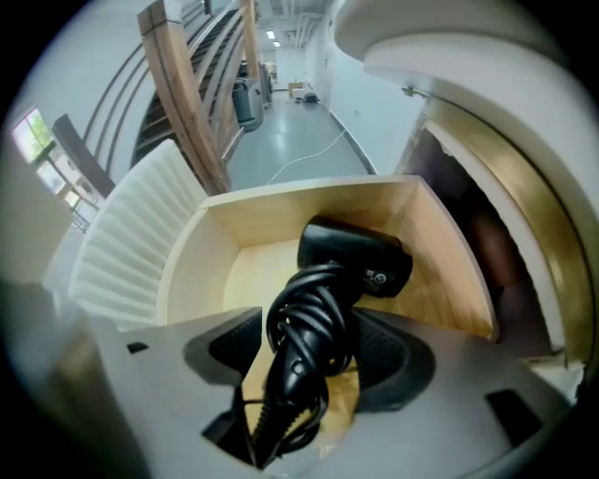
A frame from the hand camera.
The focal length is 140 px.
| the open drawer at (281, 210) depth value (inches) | 6.1 |
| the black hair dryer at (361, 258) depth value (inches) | 4.8 |
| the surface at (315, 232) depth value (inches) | 5.2 |
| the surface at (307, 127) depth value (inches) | 63.0 |
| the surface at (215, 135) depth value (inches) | 36.9 |
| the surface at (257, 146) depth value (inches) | 53.3 |
